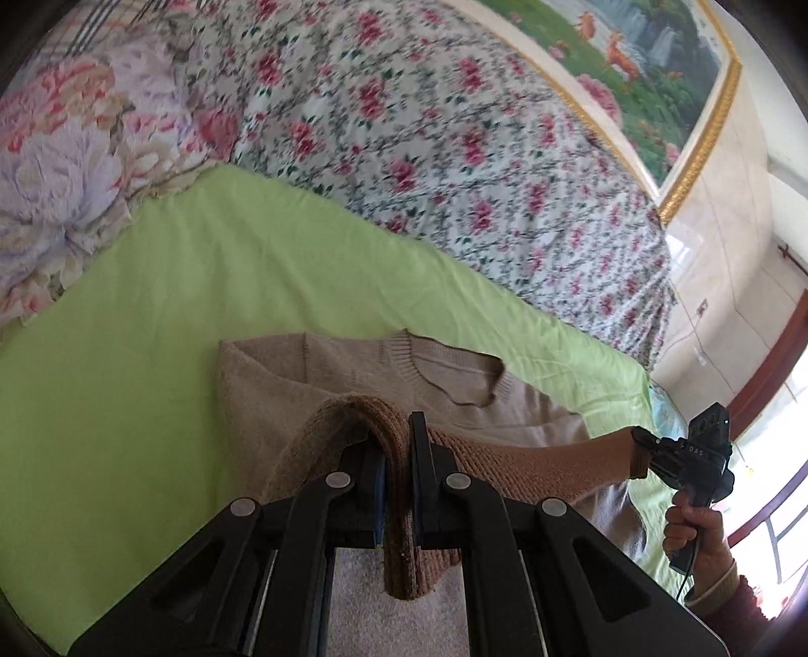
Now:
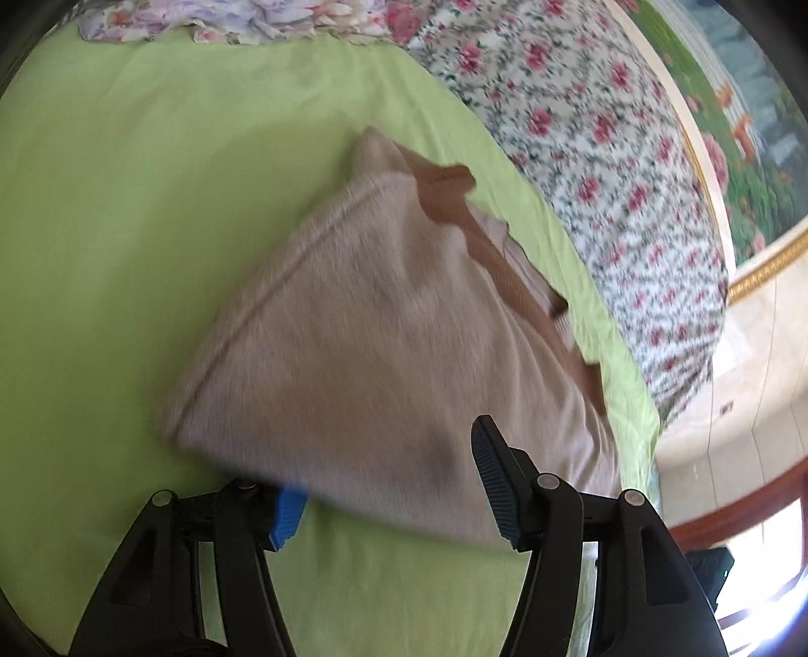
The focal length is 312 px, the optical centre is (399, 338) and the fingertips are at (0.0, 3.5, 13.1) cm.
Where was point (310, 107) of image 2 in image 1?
[157, 350]
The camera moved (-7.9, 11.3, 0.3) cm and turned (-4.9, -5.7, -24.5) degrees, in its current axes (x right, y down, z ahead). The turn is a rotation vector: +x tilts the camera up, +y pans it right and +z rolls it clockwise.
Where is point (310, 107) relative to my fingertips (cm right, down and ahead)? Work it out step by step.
Match in image 1: (157, 350)
Lens distortion: too large to triangulate
Depth by eye: about 20.4 cm
Right of the camera: about -7.5 cm
Down from the camera: about -19.7 cm
Offset = (right, down, depth) - fingertips = (-7.5, -19.7, 20.4) - (0.0, 3.5, 13.1) = (-7.5, -23.2, 7.3) cm
Between the fingers? no
